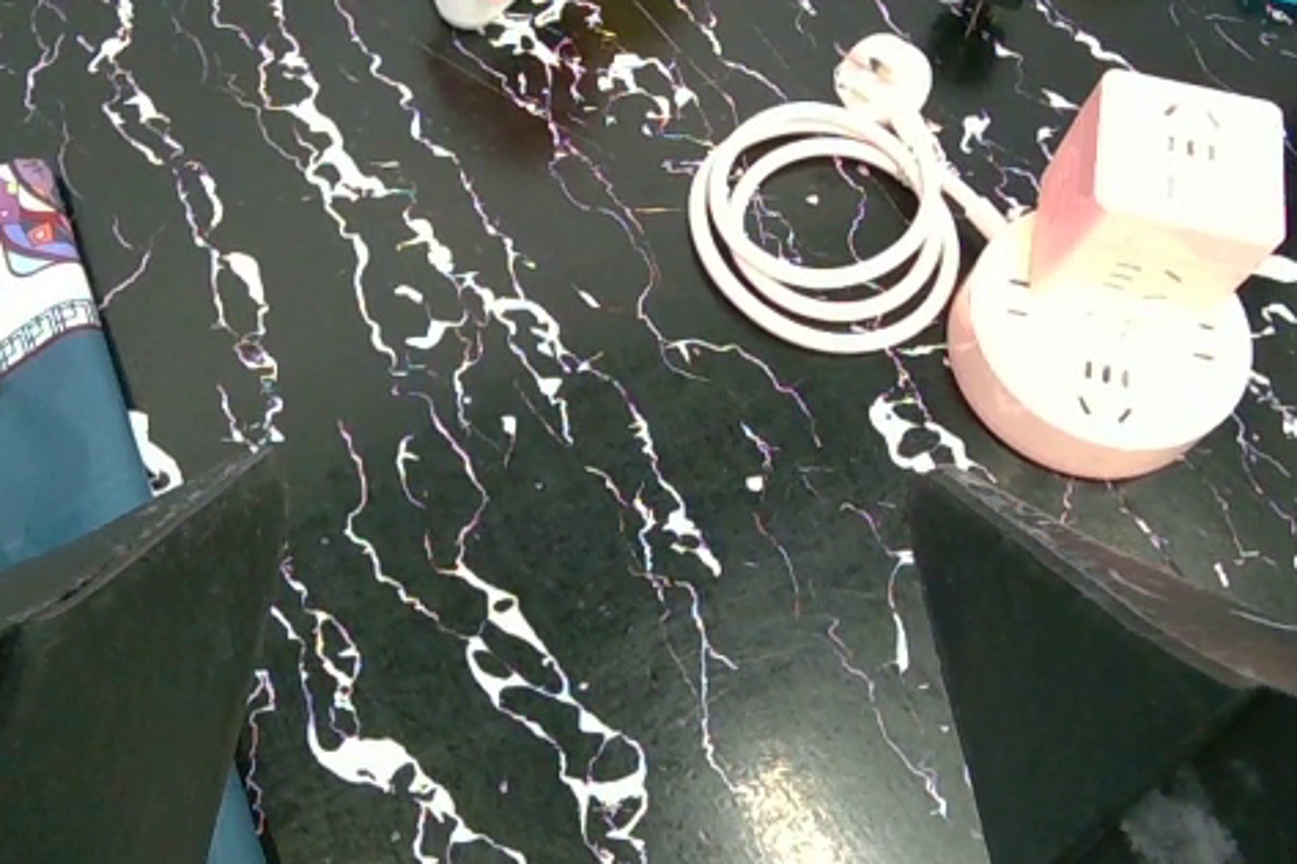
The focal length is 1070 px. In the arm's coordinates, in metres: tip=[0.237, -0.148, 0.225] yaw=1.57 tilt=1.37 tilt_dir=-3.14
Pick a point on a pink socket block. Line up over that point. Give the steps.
Pink socket block: at (1158, 207)
Spot straight below the gripper: (600, 735)
Error right in the picture ≈ 0.170 m
Error up in the picture ≈ 0.144 m
Picture right, in the arm's axes = (cos(yaw), sin(yaw)) = (cos(1.57), sin(1.57)) = (0.001, 1.000)
Picture up, in the arm's axes = (-sin(yaw), cos(yaw)) = (-1.000, 0.001)
Move = error right · picture right + error up · picture up = 0.170 · (0.001, 1.000) + 0.144 · (-1.000, 0.001) = (-0.144, 0.170) m
New position = tip + move = (0.237, -0.148) + (-0.144, 0.170) = (0.093, 0.022) m
Length of the move = √((-0.144)² + 0.170²) = 0.223 m
Lined up before the move (within 0.02 m)? 0.223 ≥ 0.02, so no
